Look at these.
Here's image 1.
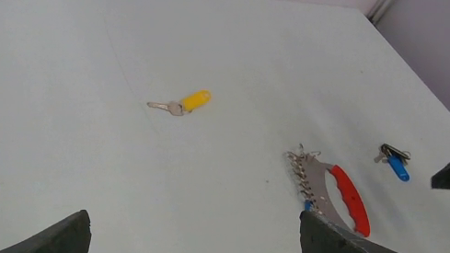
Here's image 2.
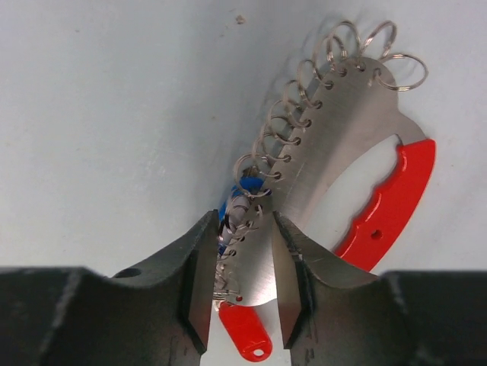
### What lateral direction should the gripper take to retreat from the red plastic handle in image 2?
left

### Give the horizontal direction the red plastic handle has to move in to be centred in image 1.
left

